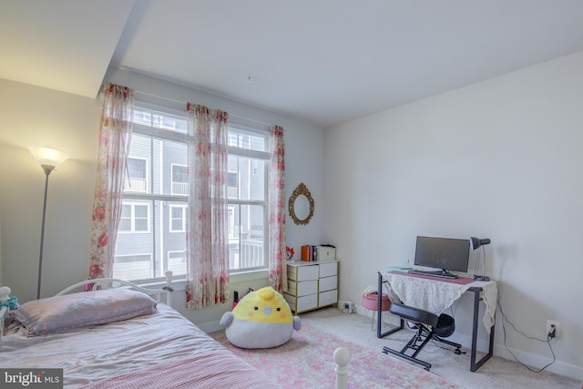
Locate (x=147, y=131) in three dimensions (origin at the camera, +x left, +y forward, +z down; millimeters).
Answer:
(1519, 3107, -661)

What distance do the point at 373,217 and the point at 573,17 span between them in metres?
2.73

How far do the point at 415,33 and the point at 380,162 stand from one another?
1983mm

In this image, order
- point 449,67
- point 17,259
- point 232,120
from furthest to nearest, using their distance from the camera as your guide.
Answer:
point 232,120 → point 449,67 → point 17,259

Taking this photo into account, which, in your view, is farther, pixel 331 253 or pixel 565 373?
pixel 331 253

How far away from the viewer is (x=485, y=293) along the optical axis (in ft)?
8.95

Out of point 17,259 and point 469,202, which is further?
point 469,202

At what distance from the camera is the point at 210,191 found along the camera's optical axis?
3418 mm

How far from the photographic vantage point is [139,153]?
309cm

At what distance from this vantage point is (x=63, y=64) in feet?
7.25

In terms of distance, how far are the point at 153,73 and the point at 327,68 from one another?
178 centimetres

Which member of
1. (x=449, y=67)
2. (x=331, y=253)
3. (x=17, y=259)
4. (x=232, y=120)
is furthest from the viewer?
(x=331, y=253)

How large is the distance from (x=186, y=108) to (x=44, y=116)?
1.27m

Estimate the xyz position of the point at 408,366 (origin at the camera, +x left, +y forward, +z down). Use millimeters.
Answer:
(-1077, 2719, 1585)

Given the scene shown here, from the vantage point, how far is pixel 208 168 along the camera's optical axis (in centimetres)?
339

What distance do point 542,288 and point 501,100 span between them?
73.8 inches

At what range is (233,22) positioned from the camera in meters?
2.21

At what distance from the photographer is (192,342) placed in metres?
1.76

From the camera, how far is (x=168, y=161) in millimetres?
3270

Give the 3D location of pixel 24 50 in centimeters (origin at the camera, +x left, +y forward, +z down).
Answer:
(182, 202, -98)

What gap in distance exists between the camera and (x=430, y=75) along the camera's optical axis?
3.04 m

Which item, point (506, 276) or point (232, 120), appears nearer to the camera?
point (506, 276)

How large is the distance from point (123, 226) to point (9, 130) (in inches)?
46.8
